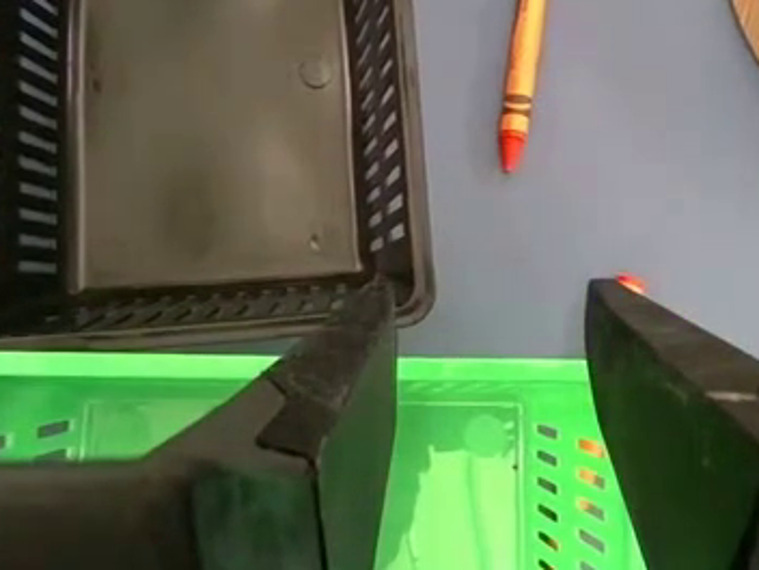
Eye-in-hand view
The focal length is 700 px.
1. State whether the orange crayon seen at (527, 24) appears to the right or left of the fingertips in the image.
right
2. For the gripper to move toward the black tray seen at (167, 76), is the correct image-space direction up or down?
up
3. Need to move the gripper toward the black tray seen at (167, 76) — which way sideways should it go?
left
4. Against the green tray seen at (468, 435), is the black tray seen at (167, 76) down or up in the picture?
up
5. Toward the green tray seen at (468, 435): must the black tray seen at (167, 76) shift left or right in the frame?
right
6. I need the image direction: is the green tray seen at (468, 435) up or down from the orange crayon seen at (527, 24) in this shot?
down
